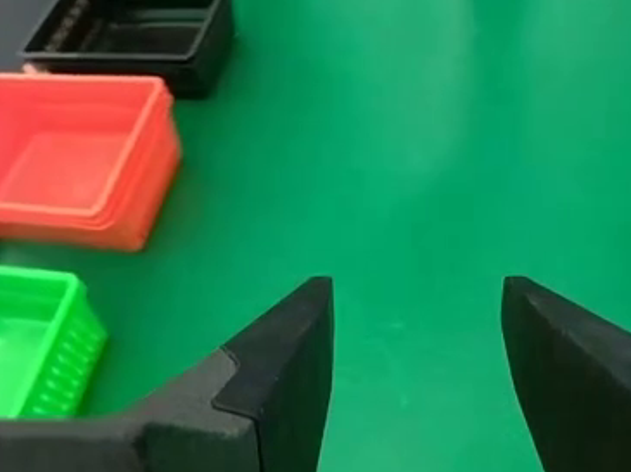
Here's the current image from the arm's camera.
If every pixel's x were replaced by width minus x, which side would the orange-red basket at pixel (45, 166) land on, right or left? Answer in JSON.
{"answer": "right"}
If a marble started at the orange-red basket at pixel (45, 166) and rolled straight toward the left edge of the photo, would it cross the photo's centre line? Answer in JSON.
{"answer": "no"}
